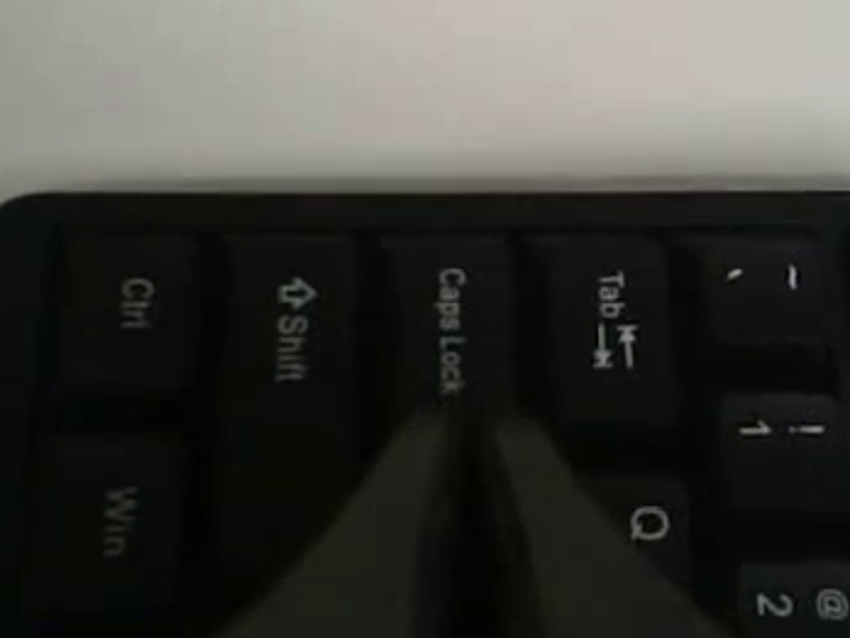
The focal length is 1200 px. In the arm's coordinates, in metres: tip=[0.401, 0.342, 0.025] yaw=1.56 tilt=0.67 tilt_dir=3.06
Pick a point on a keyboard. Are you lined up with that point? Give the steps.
Keyboard: pixel (809, 392)
Spot straight below the gripper: (448, 567)
Gap right in the picture: about 0.041 m
Gap up in the picture: about 0.019 m
Picture right, in the arm's axes = (cos(yaw), sin(yaw)) = (cos(1.56), sin(1.56)) = (0.011, 1.000)
Picture up, in the arm's axes = (-sin(yaw), cos(yaw)) = (-1.000, 0.011)
Move = gap right * picture right + gap up * picture up = 0.041 * (0.011, 1.000) + 0.019 * (-1.000, 0.011) = (-0.019, 0.041) m
New position = tip + move = (0.401, 0.342) + (-0.019, 0.041) = (0.382, 0.383) m
Distance to move = sqrt((-0.019)^2 + 0.041^2) = 0.045 m
Lined up (within 0.02 m)? 0.045 >= 0.02, so no
